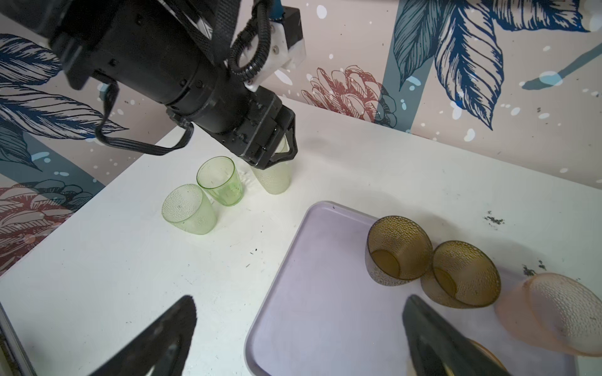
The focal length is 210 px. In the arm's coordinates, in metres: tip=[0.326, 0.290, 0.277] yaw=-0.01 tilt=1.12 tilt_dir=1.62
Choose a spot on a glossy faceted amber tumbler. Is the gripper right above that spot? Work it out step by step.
Glossy faceted amber tumbler: at (398, 244)
Spot straight below the gripper: (322, 339)
Offset right in the image ≈ 0.124 m
Offset up in the image ≈ 0.106 m
Image right, in the arm's axes = (cos(yaw), sin(yaw)) = (cos(-0.01), sin(-0.01)) = (1.000, -0.010)
Image up, in the arm's axes = (-sin(yaw), cos(yaw)) = (0.010, 1.000)
Move = offset right × image right + offset up × image up = 0.124 × (1.000, -0.010) + 0.106 × (0.010, 1.000) = (0.125, 0.105) m
New position = tip + move = (0.326, 0.290) + (0.125, 0.105) = (0.451, 0.395) m
Length of the move = √(0.125² + 0.105²) = 0.163 m
Lined up (within 0.02 m)? 0.163 ≥ 0.02, so no
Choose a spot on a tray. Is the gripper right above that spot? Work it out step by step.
Tray: at (327, 326)
Spot straight below the gripper: (322, 339)
Offset right in the image ≈ 0.008 m
Offset up in the image ≈ 0.013 m
Image right, in the arm's axes = (cos(yaw), sin(yaw)) = (cos(-0.01), sin(-0.01)) = (1.000, -0.010)
Image up, in the arm's axes = (-sin(yaw), cos(yaw)) = (0.010, 1.000)
Move = offset right × image right + offset up × image up = 0.008 × (1.000, -0.010) + 0.013 × (0.010, 1.000) = (0.008, 0.013) m
New position = tip + move = (0.326, 0.290) + (0.008, 0.013) = (0.334, 0.303) m
Length of the move = √(0.008² + 0.013²) = 0.015 m
Lined up (within 0.02 m)? 0.015 < 0.02, so yes
